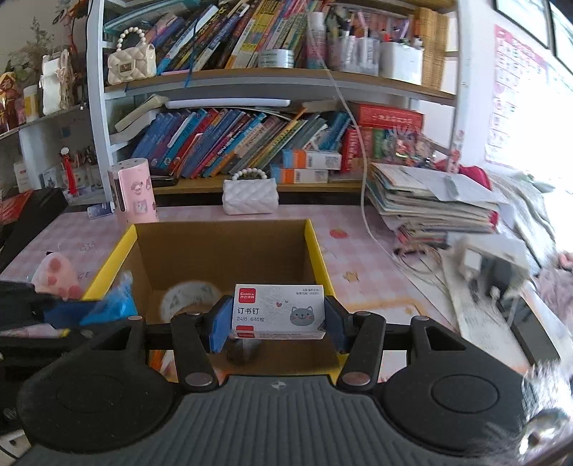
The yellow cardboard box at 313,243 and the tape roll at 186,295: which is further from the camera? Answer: It's the tape roll.
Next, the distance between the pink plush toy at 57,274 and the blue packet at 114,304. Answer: Close to 30.9 cm.
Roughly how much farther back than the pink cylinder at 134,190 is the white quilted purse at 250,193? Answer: It's 16.2 cm farther away.
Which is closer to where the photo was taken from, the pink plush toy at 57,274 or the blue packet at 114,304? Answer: the blue packet
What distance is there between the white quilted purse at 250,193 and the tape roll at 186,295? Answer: The distance is about 31.1 cm.
